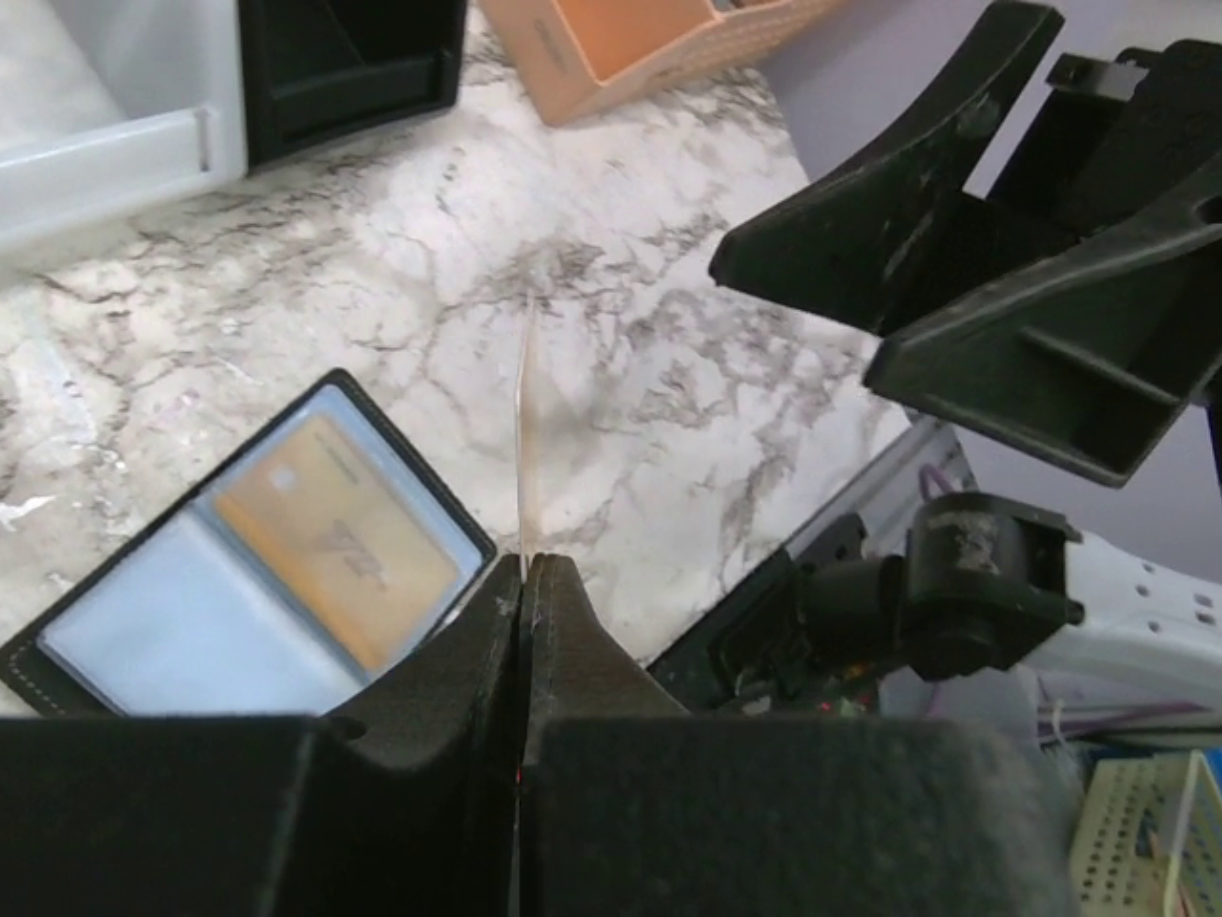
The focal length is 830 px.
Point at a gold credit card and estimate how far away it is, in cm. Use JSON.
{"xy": [312, 511], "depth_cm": 30.4}
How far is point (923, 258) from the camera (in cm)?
25.3
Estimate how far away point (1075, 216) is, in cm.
22.1
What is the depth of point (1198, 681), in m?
0.401
